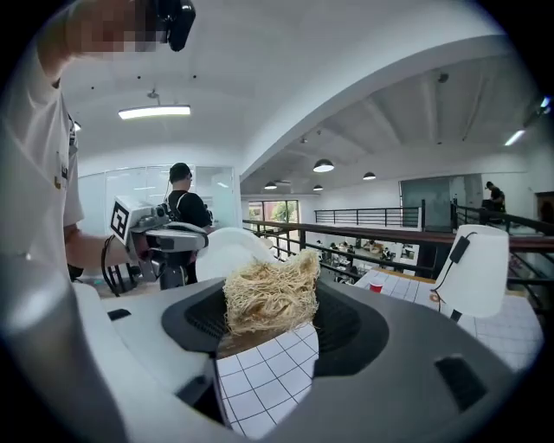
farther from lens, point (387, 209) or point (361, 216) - Point (361, 216).
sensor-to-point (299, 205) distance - 27.0 feet.
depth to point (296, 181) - 21.9 feet.
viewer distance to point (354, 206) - 21.4 feet.
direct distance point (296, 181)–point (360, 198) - 11.6 feet.
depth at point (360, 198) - 20.2 feet.
